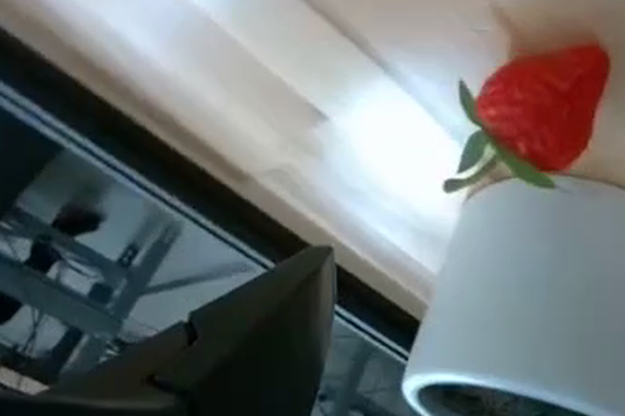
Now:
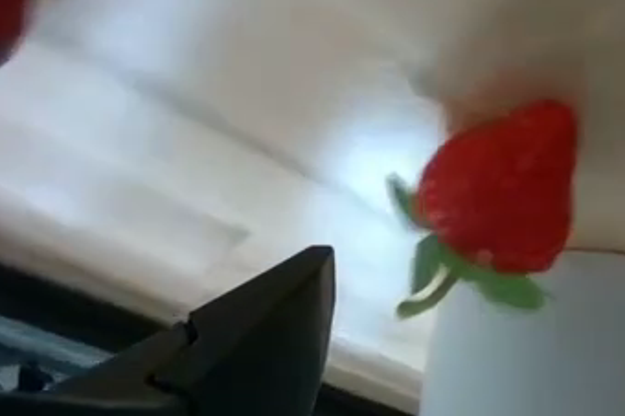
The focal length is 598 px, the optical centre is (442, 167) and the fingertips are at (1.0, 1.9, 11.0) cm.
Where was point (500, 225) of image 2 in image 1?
[538, 129]
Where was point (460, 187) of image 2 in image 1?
[513, 95]
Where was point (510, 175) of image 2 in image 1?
[552, 94]
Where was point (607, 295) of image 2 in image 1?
[603, 219]
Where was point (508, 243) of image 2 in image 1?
[541, 144]
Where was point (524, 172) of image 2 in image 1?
[564, 93]
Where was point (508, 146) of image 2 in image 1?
[554, 72]
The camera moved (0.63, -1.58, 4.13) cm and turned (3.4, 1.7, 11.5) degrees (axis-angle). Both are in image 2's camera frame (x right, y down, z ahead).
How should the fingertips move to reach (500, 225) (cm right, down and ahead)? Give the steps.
In image 1: (538, 129)
Lens distortion: small
Without the rotation = (538, 129) rotated by (-3.4, -1.7, -11.5) degrees = (514, 148)
Disparity in y = 148 - 225 = -77 px
Pixels from centre = 148 - 167 = -19 px
Depth = (focal length * move down - pixels from centre * move ahead) / disparity = (598 * (-1.58) - (-19) * 4.13) / (-77) = (-944.84 - (-78.47)) / (-77) = -866.37 / (-77) = 11.3 cm
Right of the camera = (x - centre x) * depth / focal length = (500 - 442) * 11.3 / 598 = 1.1 cm
Down from the camera = (y - centre y) * depth / focal length = (225 - 167) * 11.3 / 598 = 1.1 cm
Offset = (right, down, depth) - fingertips = (1.1, 1.1, 11.3) - (1.0, 1.9, 11.0) = (0.1, -0.8, 0.3) cm
Would closing now pinch that exact spot? maybe
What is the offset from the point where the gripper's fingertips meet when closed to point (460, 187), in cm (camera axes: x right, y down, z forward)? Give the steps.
In image 1: (513, 95)
Lens distortion: small
Without the rotation = (513, 95) rotated by (-3.4, -1.7, -11.5) degrees = (483, 120)
Disparity in y = 120 - 187 = -67 px
Pixels from centre = 120 - 167 = -47 px
Depth = (focal length * move down - pixels from centre * move ahead) / disparity = (598 * (-1.58) - (-47) * 4.13) / (-67) = (-944.84 - (-194.11)) / (-67) = -750.73 / (-67) = 11.2 cm
Right of the camera = (x - centre x) * depth / focal length = (460 - 442) * 11.2 / 598 = 0.3 cm
Down from the camera = (y - centre y) * depth / focal length = (187 - 167) * 11.2 / 598 = 0.4 cm
Offset = (right, down, depth) - fingertips = (0.3, 0.4, 11.2) - (1.0, 1.9, 11.0) = (-0.7, -1.5, 0.2) cm
Would closing now pinch that exact spot? maybe
